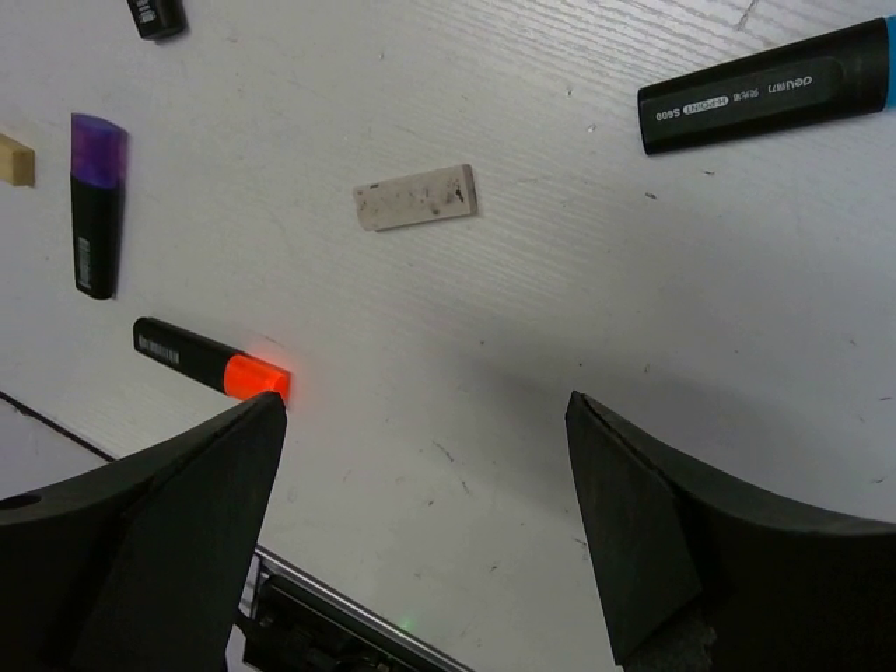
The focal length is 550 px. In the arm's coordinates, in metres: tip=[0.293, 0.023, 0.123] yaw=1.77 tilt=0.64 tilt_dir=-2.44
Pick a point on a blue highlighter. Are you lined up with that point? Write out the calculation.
Blue highlighter: pixel (837, 76)
Where the gripper would land if it went straight down: (518, 304)
Offset right in the image: about 0.102 m
Offset up in the image: about 0.090 m
Image right, in the arm's axes = (cos(yaw), sin(yaw)) = (cos(1.77), sin(1.77)) = (-0.198, 0.980)
Image up, in the arm's axes = (-sin(yaw), cos(yaw)) = (-0.980, -0.198)
Move = offset right * image right + offset up * image up = 0.102 * (-0.198, 0.980) + 0.090 * (-0.980, -0.198) = (-0.108, 0.082) m
Target = tip + move = (0.293, 0.023) + (-0.108, 0.082) = (0.185, 0.105) m
Length of the move = sqrt((-0.108)^2 + 0.082^2) = 0.136 m
Lined up (within 0.02 m)? 0.136 >= 0.02, so no
